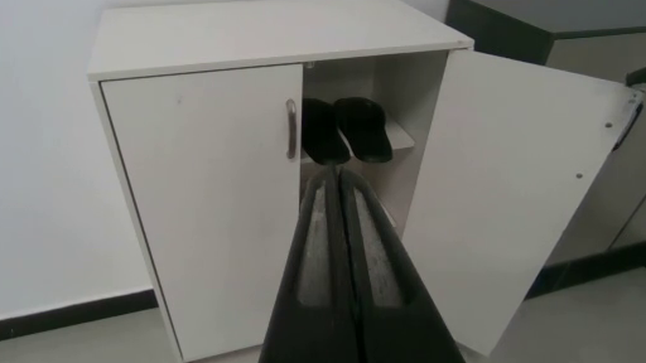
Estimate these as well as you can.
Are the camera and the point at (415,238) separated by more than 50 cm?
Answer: yes
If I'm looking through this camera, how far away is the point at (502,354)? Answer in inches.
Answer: 46.7 in
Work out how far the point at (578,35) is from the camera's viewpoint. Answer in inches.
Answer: 27.7 in
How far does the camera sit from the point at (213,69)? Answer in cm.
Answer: 51.4 cm
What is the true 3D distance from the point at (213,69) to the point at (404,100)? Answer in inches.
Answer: 17.0 in
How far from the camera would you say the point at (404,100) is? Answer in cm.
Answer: 82.8 cm
